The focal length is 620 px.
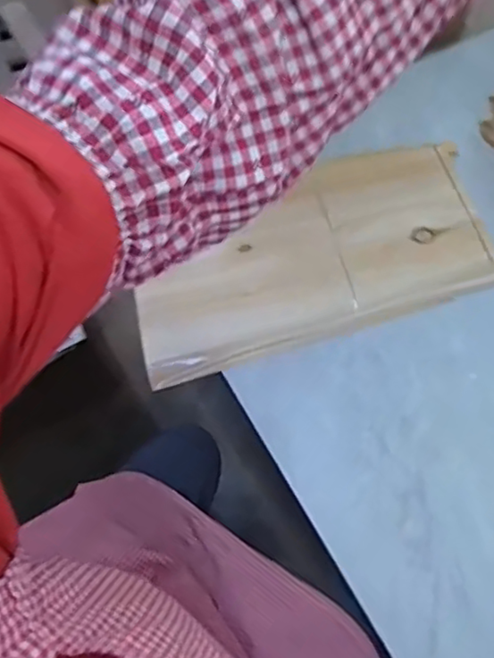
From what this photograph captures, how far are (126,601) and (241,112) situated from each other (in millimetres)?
218

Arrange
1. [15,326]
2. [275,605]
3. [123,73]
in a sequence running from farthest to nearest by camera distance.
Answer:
1. [275,605]
2. [123,73]
3. [15,326]

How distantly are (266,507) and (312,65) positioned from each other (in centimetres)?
106.3

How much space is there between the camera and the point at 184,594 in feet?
2.06

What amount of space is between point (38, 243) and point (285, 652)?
1.837ft

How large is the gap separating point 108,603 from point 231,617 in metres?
0.41

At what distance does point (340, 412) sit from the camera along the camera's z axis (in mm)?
570

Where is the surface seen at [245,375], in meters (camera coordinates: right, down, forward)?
(0.001, 0.040, 0.585)

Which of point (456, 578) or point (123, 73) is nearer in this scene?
point (123, 73)

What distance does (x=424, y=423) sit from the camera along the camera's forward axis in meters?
0.56

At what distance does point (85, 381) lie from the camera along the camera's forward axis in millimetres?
1311

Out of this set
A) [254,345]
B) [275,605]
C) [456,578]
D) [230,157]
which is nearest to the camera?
[230,157]

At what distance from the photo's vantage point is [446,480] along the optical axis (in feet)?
1.74

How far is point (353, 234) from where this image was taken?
62.2 centimetres

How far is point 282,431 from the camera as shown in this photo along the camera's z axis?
57.0cm

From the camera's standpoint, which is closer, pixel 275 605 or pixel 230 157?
pixel 230 157

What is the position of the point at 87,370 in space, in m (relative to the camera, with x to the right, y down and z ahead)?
(-0.311, 0.077, 1.307)

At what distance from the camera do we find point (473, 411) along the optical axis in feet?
1.82

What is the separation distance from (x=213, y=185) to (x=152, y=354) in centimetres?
33.1

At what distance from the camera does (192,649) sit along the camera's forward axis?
0.30m

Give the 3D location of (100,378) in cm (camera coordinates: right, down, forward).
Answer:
(-29.0, 9.3, 133.1)

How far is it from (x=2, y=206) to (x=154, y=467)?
69.2 cm

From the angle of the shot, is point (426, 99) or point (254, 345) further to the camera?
point (426, 99)
